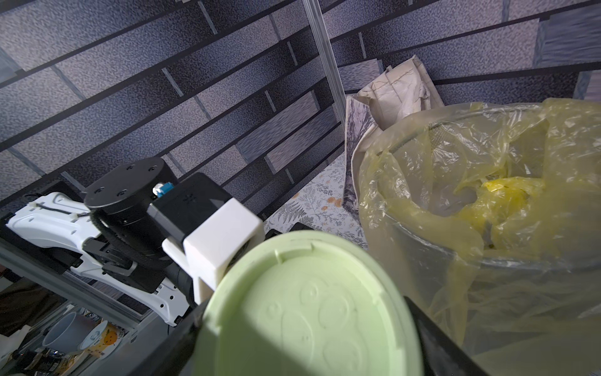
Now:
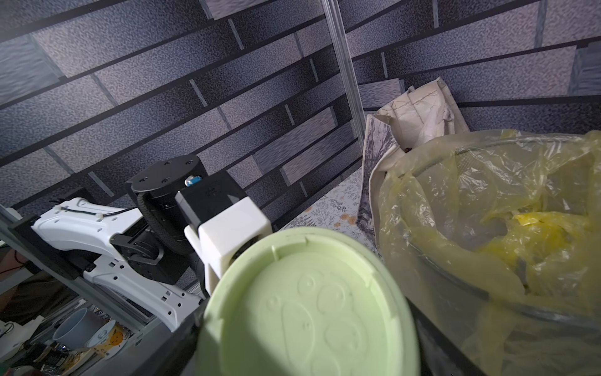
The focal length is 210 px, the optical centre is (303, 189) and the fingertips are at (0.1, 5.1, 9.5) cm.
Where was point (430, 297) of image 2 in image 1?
[405, 261]
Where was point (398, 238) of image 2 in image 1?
[375, 210]
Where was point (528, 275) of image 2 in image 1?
[492, 234]
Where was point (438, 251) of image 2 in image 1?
[411, 218]
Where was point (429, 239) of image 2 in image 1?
[404, 209]
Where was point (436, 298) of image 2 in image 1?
[410, 260]
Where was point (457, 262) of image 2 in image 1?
[428, 227]
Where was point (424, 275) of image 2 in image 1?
[399, 242]
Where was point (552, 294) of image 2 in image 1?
[510, 248]
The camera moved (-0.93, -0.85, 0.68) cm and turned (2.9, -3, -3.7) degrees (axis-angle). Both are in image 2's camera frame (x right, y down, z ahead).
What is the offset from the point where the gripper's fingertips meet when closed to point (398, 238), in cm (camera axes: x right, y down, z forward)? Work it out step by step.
Match in image 1: (375, 210)
Lens distortion: small
With the camera's turn undone = (375, 210) rotated by (-2.9, 3, 3.7) degrees = (386, 226)
Shift in x = 386 − 398 = -12 px
Pixels from centre = 386 − 303 = 83 px
Depth = (focal length × move right − pixels from centre × move ahead) ÷ shift = (210 × (-0.93) − 83 × 0.68) ÷ (-12) = (-195.3 − 56.44) ÷ (-12) = -251.74 ÷ (-12) = 21.0 cm
Right of the camera ≈ 9.4 cm
Down from the camera ≈ 4.5 cm
Offset = (right, down, depth) − fingertips = (9.4, 4.5, 21.0) − (0.1, 5.1, 9.5) = (9.3, -0.6, 11.5) cm
Between the fingers? no
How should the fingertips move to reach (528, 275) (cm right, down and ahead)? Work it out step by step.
Match in image 1: (492, 234)
Lens distortion: small
With the camera's turn undone = (492, 234) rotated by (-2.9, 3, 3.7) degrees = (512, 261)
Shift in x = 512 − 528 = -16 px
Pixels from centre = 512 − 303 = 209 px
Depth = (focal length × move right − pixels from centre × move ahead) ÷ shift = (210 × (-0.93) − 209 × 0.68) ÷ (-16) = (-195.3 − 142.12) ÷ (-16) = -337.42 ÷ (-16) = 21.1 cm
Right of the camera ≈ 22.6 cm
Down from the camera ≈ 8.0 cm
Offset = (right, down, depth) − fingertips = (22.6, 8.0, 21.1) − (0.1, 5.1, 9.5) = (22.5, 2.9, 11.6) cm
Between the fingers? no
